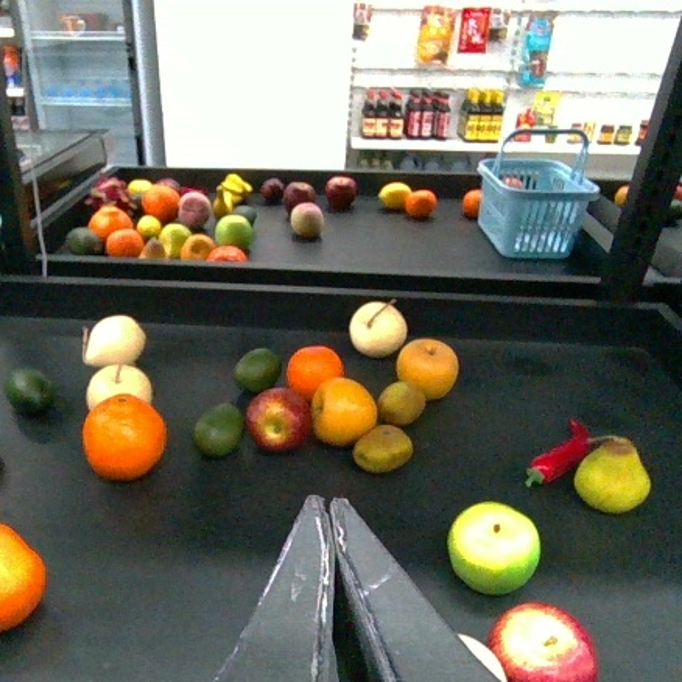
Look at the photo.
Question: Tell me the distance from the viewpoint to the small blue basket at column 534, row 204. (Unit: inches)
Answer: Approximately 54.2 inches.

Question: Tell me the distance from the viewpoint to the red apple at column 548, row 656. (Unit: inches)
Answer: Approximately 18.4 inches.

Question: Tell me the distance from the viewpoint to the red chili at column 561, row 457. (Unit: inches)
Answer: Approximately 29.1 inches.

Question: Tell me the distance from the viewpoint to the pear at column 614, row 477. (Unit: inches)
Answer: Approximately 26.0 inches.

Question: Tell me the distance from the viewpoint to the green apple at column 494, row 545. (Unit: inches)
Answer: Approximately 22.5 inches.

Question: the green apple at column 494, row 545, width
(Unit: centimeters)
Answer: Approximately 8.4 centimeters.

